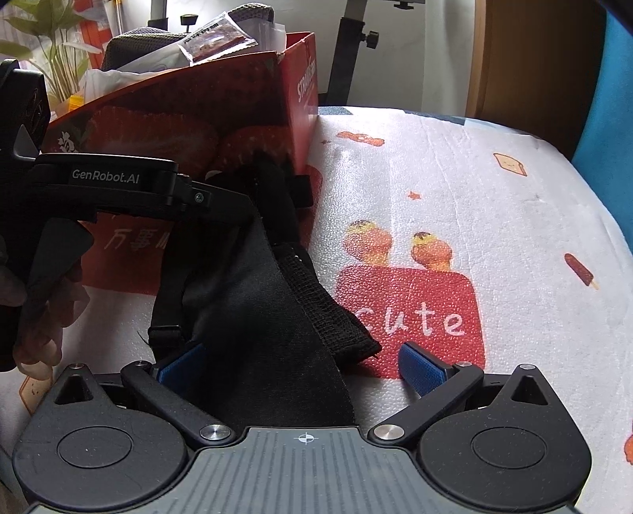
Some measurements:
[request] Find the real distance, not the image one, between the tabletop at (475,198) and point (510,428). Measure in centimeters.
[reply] As the crow flies, the tabletop at (475,198) to point (510,428) is 24.8 cm.
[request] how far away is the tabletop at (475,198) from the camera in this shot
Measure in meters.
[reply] The tabletop at (475,198) is at a depth of 0.239 m.
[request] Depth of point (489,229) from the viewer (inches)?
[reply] Point (489,229) sits 8.3 in from the camera.
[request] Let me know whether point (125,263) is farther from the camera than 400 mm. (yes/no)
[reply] no
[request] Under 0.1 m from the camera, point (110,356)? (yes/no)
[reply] no
